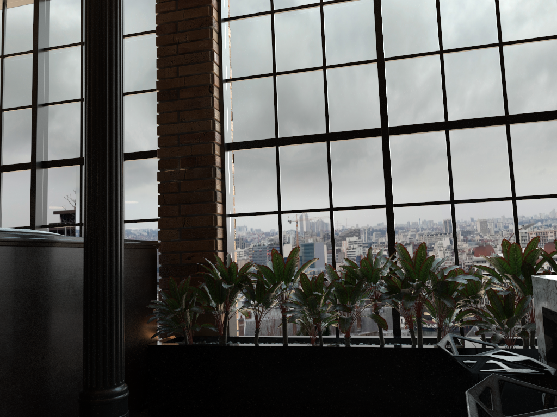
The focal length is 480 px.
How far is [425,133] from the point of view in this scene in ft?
11.2

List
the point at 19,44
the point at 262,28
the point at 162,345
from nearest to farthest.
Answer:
1. the point at 162,345
2. the point at 262,28
3. the point at 19,44

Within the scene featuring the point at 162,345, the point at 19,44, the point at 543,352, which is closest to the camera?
the point at 543,352

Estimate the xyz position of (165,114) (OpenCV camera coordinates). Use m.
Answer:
(-0.87, -0.72, 3.70)

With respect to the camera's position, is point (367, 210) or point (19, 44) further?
point (19, 44)

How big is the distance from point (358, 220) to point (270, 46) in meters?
1.52

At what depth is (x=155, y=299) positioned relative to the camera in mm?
3502

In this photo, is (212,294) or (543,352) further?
(212,294)

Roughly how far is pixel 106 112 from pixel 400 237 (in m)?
2.08

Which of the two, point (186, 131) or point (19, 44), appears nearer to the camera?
point (186, 131)

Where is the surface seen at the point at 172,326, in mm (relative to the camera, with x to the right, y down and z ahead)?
(-718, 803, 3274)

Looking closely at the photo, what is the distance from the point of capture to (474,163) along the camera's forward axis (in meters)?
3.31

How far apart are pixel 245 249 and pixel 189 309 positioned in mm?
619

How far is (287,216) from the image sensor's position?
142 inches

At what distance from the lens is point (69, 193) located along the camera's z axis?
409 centimetres

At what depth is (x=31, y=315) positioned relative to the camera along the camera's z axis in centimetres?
234

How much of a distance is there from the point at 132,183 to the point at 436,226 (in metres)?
2.39

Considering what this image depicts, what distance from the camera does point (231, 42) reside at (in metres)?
3.85

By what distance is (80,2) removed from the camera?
13.9 feet

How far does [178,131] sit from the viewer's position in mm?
3660

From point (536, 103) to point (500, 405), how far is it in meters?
2.86

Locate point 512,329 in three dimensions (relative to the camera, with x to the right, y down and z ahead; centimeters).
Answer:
(153, 80, 315)

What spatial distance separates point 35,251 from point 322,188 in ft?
6.42
